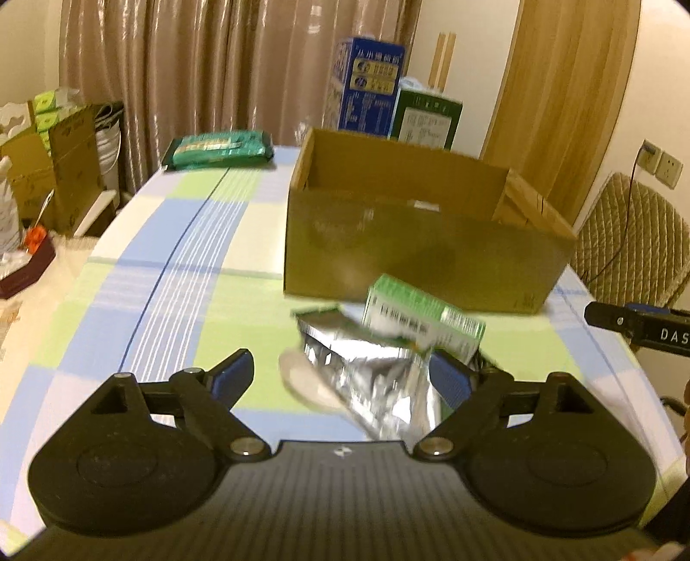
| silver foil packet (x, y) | (380, 380) |
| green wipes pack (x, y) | (220, 149) |
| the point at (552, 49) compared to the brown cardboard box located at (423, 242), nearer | brown cardboard box located at (423, 242) |
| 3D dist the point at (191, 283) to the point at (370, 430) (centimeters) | 24.6 |
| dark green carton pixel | (427, 119) |
